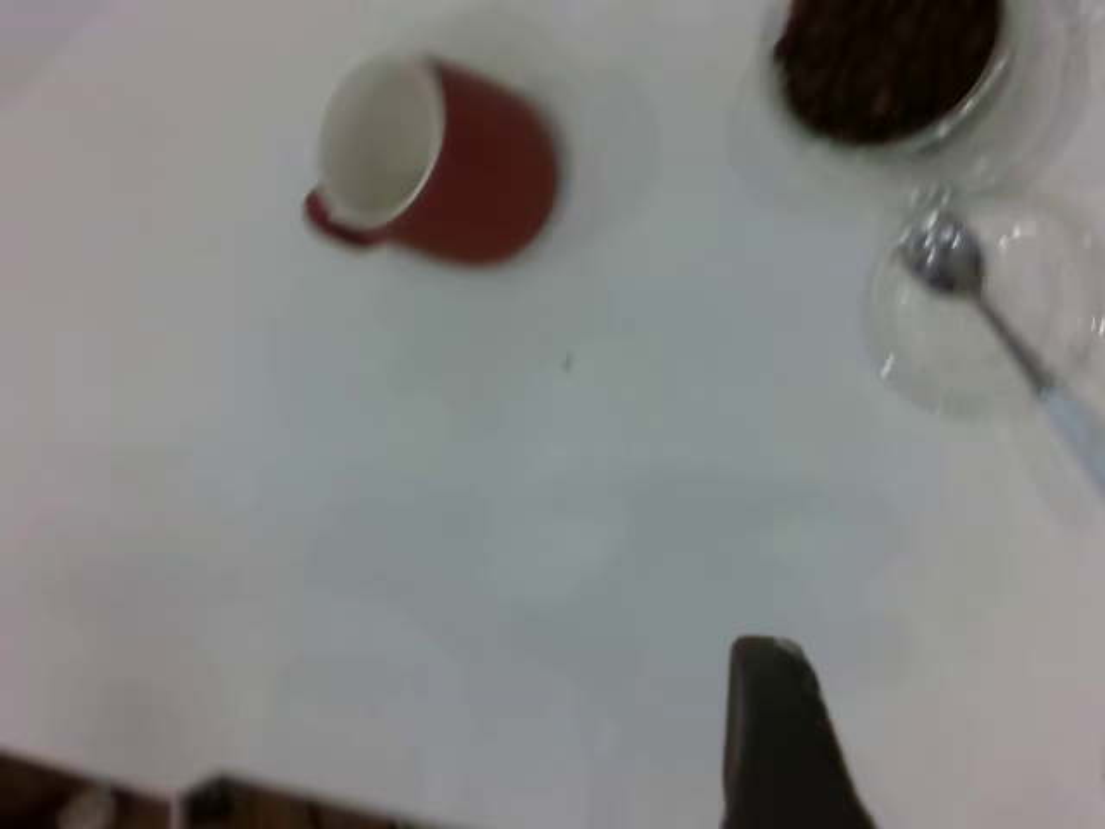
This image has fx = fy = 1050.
Q: Estimate the red cup seen at <435, 156>'s real width, not how big it looks in the image. (in centimetres) Answer in JSON.
A: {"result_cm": 11.2}
